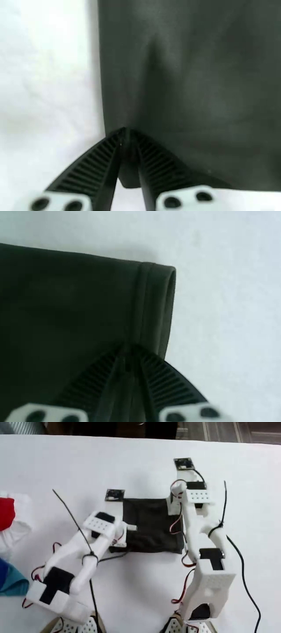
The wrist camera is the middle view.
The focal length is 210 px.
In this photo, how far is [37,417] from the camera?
0.07m

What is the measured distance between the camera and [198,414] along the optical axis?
7.5 centimetres

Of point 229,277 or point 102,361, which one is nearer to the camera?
point 102,361

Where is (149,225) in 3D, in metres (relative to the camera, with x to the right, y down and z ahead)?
(0.006, -0.059, 0.137)

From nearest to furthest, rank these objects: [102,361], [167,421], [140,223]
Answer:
[167,421] → [102,361] → [140,223]

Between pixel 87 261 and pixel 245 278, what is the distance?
104 mm

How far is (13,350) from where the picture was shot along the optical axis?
13.6 cm

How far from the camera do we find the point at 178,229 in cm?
13.8

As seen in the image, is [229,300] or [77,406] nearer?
[77,406]

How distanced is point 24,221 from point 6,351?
85 millimetres

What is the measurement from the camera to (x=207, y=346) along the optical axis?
15.3 centimetres

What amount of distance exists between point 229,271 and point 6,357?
0.517ft

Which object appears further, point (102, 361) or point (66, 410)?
point (102, 361)

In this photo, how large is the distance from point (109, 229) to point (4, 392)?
0.13 m

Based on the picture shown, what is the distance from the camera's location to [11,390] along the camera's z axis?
0.462ft

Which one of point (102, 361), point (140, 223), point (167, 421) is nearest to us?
point (167, 421)

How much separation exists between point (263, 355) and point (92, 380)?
0.12 m

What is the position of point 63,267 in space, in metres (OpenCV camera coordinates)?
(-0.046, -0.029, 0.128)

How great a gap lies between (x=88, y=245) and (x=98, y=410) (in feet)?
0.34

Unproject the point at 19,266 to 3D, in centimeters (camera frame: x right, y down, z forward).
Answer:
(-7.3, -3.0, 12.9)

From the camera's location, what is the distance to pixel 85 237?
13.9 cm

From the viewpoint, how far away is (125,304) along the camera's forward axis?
0.421 feet

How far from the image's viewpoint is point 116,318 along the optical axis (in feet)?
0.43
